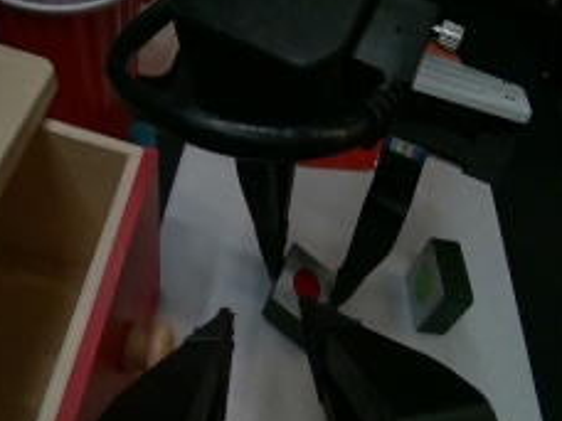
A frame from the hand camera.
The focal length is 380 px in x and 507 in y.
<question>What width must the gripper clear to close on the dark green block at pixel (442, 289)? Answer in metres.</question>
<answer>About 0.038 metres across.</answer>
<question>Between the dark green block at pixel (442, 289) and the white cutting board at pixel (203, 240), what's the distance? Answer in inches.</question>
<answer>About 6.3 inches, straight-line.</answer>
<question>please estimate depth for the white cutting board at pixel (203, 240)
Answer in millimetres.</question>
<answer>Roughly 269 millimetres from the viewpoint.</answer>
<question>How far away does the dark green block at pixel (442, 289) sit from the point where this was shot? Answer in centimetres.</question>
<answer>Somewhere near 23.7 centimetres.</answer>
